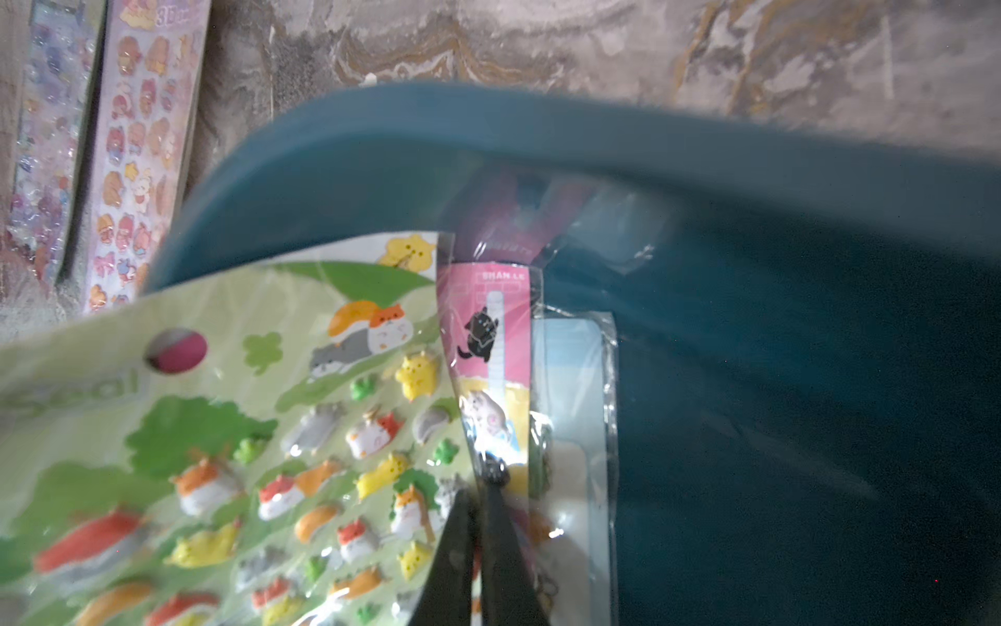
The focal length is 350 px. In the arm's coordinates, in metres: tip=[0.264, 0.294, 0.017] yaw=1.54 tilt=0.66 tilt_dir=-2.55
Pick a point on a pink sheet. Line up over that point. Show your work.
Pink sheet: pixel (487, 326)
Spot straight below the gripper: (495, 493)
Gap right in the image: about 0.006 m (measured in the arm's xy plane; from this camera angle, the point appears left of the landing spot)
Gap up in the image: about 0.046 m
Image right, in the arm's axes = (cos(yaw), sin(yaw)) = (cos(1.54), sin(1.54)) = (0.031, 1.000)
Image up, in the arm's axes = (-sin(yaw), cos(yaw)) = (-1.000, 0.031)
Move = gap right * image right + gap up * image up = 0.006 * (0.031, 1.000) + 0.046 * (-1.000, 0.031) = (-0.046, 0.007) m
Goal = tip + move = (0.264, 0.294) + (-0.046, 0.007) = (0.218, 0.301) m
Distance to move = sqrt((-0.046)^2 + 0.007^2) = 0.047 m
Already lined up (within 0.02 m)? 0.047 >= 0.02, so no
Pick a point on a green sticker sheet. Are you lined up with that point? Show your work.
Green sticker sheet: pixel (216, 434)
Spot straight below the gripper: (495, 493)
Gap right in the image: about -0.038 m
Gap up in the image: about 0.025 m
Image right, in the arm's axes = (cos(yaw), sin(yaw)) = (cos(1.54), sin(1.54)) = (0.031, 1.000)
Image up, in the arm's axes = (-sin(yaw), cos(yaw)) = (-1.000, 0.031)
Move = gap right * image right + gap up * image up = -0.038 * (0.031, 1.000) + 0.025 * (-1.000, 0.031) = (-0.026, -0.037) m
Goal = tip + move = (0.264, 0.294) + (-0.026, -0.037) = (0.238, 0.257) m
Distance to move = sqrt((-0.026)^2 + (-0.037)^2) = 0.045 m
Lined up (within 0.02 m)? 0.045 >= 0.02, so no
